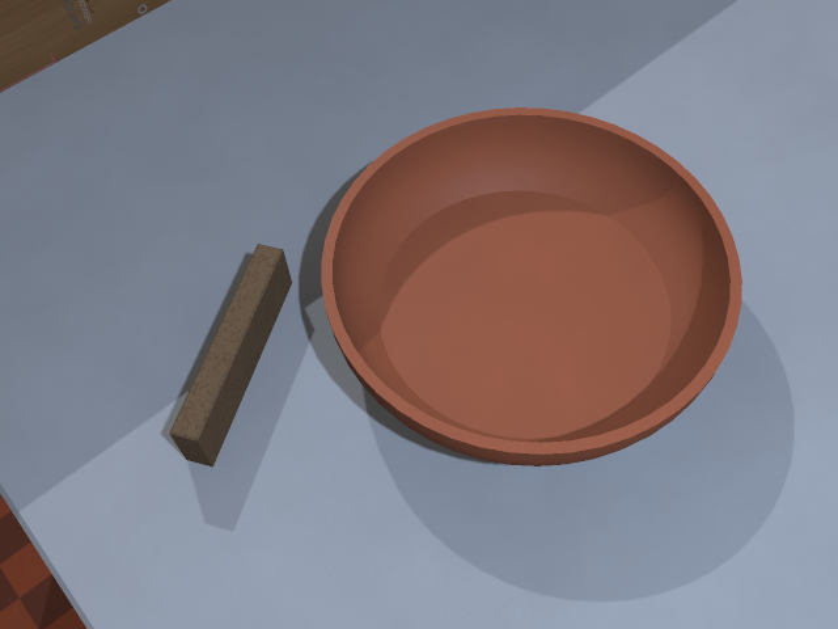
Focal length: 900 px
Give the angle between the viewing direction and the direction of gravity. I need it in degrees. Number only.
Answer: 32
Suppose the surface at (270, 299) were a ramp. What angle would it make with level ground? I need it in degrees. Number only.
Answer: 90
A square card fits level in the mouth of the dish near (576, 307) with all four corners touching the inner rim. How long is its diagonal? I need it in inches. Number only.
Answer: 5.2
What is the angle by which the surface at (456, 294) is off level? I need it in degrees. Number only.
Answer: 0
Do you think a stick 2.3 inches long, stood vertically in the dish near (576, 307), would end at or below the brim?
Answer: Nope.
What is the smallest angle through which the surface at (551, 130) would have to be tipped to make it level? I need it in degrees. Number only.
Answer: 84
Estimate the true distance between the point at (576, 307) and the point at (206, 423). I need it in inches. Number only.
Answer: 5.3
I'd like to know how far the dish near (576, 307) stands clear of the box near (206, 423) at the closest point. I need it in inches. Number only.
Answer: 0.7
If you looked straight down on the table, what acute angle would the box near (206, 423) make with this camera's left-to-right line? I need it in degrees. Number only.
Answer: 74
